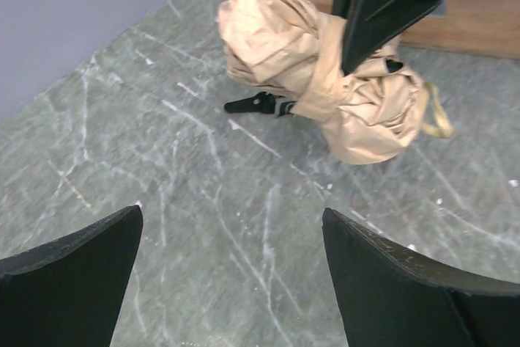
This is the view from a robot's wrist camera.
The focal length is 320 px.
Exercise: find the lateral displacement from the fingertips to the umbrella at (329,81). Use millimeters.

67 millimeters right

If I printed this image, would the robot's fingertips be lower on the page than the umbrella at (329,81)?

yes

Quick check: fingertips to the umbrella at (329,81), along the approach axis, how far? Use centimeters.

11.9 centimeters

